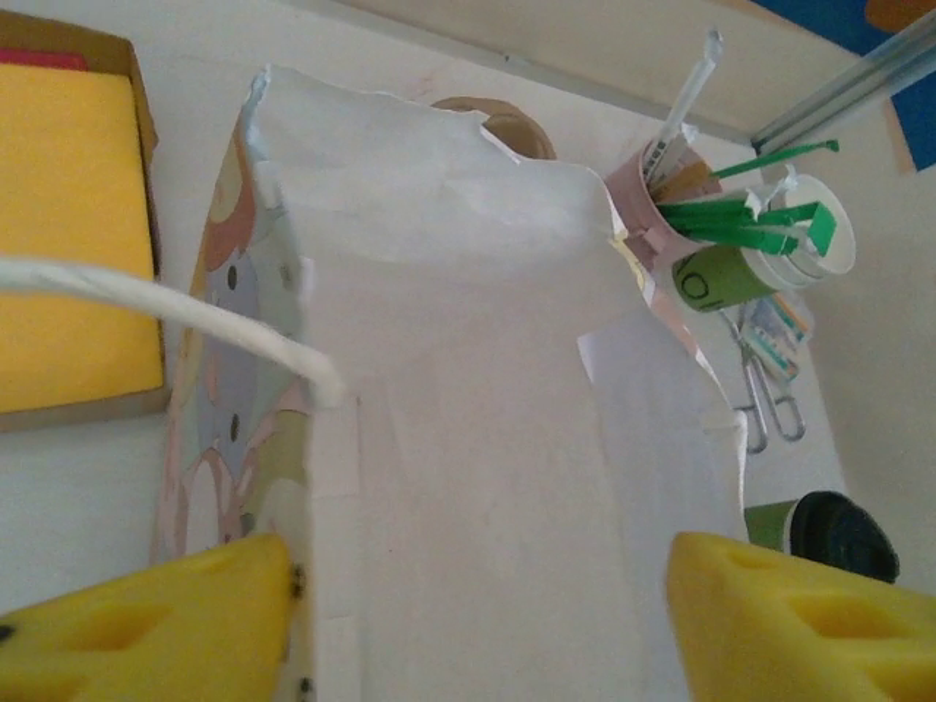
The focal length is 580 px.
Prompt: Suppose the pink cup at column 654, row 242 gets nudged to the right in the picture; would it end up more centred?
A: yes B: no
Response: B

Prompt: Could the gripper sweep through the whole left half of the photo and hit the pink cup at column 654, row 242?
A: no B: yes
Response: A

